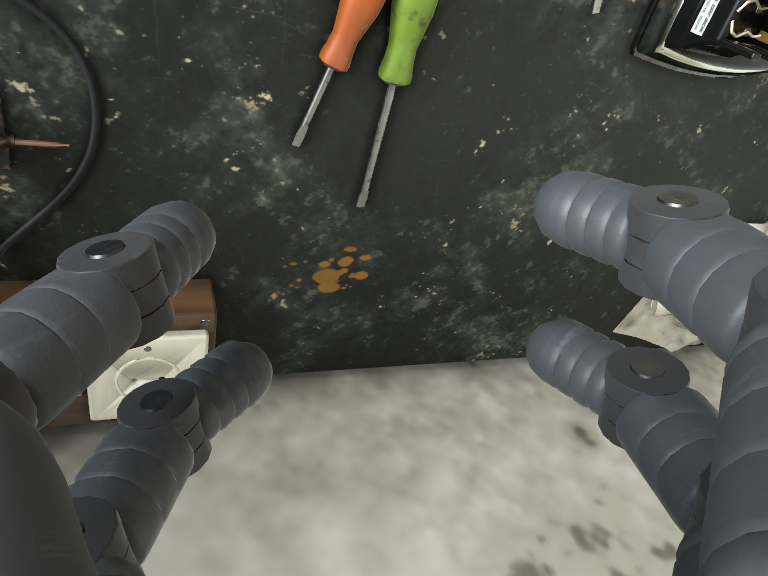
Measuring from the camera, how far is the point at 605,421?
0.126 m

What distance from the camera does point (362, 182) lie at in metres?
0.456

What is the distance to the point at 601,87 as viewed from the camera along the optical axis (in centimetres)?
46.7

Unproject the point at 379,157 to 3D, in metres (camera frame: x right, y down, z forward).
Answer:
(-0.003, -0.098, 0.447)

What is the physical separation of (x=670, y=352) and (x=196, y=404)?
2.387 feet

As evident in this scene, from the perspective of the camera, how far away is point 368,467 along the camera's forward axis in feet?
1.647

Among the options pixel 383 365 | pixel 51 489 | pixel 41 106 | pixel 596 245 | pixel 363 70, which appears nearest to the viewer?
pixel 51 489

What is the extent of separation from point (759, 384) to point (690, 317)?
2.8 centimetres

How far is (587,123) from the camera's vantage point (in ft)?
1.591

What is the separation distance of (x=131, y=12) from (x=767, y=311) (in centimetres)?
36.6

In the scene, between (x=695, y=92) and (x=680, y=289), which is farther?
(x=695, y=92)

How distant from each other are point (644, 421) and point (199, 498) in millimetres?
407

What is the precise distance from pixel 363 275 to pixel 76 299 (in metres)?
0.423

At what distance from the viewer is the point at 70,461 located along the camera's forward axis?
44.9cm

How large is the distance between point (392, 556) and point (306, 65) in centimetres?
35.5

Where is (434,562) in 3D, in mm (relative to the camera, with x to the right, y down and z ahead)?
(38, 206, 446)

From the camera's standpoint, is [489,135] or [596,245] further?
[489,135]

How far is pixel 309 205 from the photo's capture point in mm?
455

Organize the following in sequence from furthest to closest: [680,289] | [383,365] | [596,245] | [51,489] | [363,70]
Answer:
[383,365] → [363,70] → [596,245] → [680,289] → [51,489]

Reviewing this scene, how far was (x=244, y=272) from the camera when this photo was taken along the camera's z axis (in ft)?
1.559

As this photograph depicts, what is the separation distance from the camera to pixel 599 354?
0.128m

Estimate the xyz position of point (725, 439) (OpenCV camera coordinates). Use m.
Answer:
(0.035, 0.016, 0.061)
